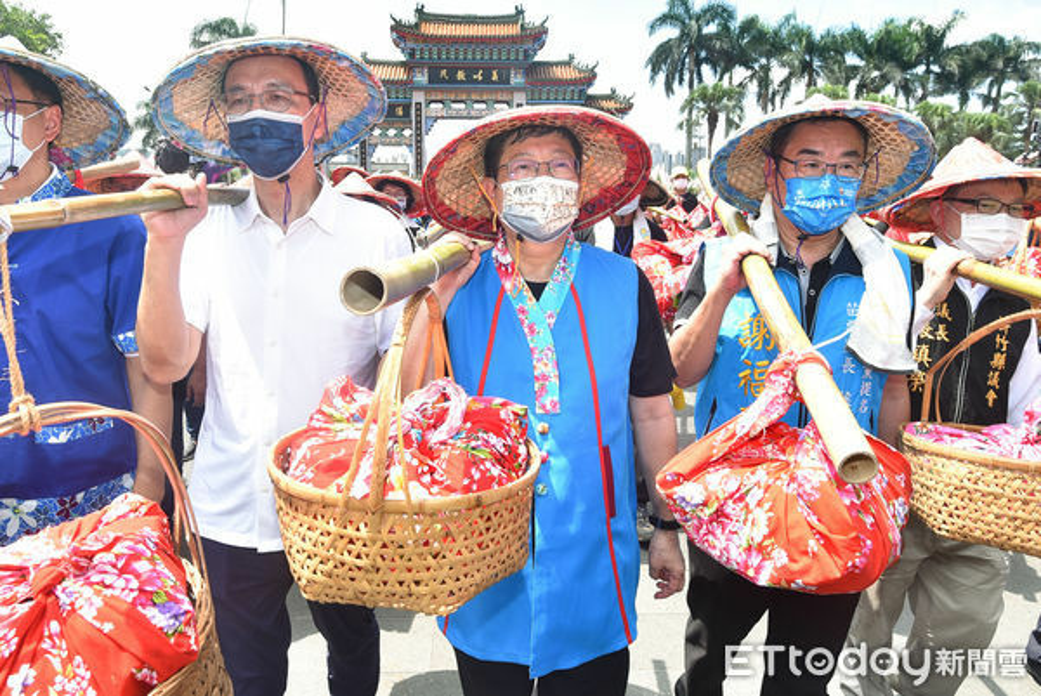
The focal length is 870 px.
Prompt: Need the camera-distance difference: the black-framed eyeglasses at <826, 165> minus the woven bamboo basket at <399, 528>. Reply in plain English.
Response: Looks like 1.7 feet.

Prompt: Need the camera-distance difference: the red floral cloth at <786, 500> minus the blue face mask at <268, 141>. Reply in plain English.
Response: Looks like -0.8 feet.

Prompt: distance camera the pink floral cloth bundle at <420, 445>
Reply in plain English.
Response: Roughly 3.7 feet.

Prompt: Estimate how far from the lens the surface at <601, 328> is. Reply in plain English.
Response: It's 4.7 feet away.

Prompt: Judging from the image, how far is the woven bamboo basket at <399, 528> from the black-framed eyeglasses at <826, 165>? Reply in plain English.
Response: Just about 3.3 feet.

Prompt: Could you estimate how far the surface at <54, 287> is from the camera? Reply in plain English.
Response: It's about 4.4 feet away.

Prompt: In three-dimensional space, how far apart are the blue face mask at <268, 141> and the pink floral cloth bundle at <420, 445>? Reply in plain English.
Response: The distance is about 2.1 feet.

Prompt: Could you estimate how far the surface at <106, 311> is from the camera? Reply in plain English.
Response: That's 4.5 feet.

